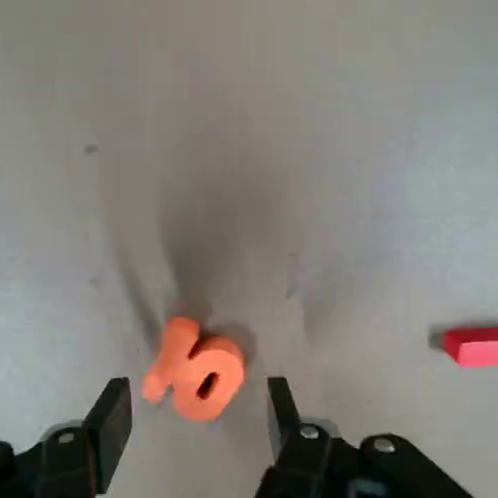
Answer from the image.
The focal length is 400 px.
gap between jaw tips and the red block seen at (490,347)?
125mm
